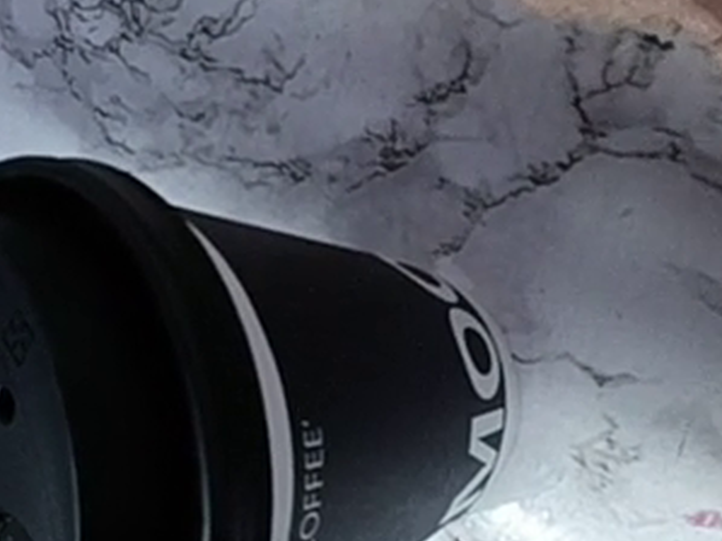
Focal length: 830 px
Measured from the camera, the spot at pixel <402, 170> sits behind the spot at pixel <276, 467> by 0.106m.
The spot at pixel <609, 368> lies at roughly 0.174m from the camera.
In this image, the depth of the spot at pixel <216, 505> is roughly 0.093m.
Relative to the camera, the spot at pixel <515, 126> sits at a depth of 0.188m.
